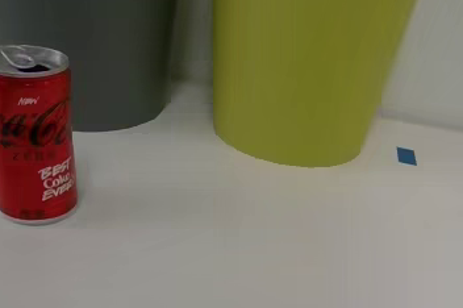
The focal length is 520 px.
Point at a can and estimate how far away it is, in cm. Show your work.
Pixel: (25, 104)
Endpoints: (19, 45), (41, 223)
Size in the image = √((41 − 19)² + (223 − 45)²) = 179 px
Actual size ≈ 11.2 cm
Distance = focal length × actual size ÷ size in the image = 520 × 11.2 ÷ 179 = 32.5 cm
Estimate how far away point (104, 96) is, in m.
0.460
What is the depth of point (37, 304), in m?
0.287
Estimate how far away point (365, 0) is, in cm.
39.4
